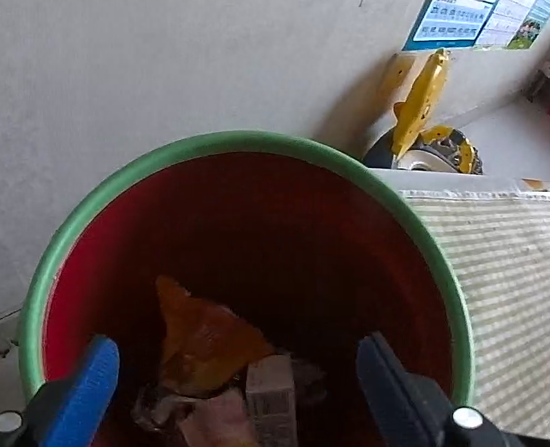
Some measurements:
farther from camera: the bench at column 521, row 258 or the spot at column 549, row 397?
bench at column 521, row 258
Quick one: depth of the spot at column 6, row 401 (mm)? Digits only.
489
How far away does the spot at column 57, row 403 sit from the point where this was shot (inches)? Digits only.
2.9
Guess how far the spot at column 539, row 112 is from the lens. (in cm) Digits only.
201.5
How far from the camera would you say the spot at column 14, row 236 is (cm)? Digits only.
40.3
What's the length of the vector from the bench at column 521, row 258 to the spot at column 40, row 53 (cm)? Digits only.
46.9
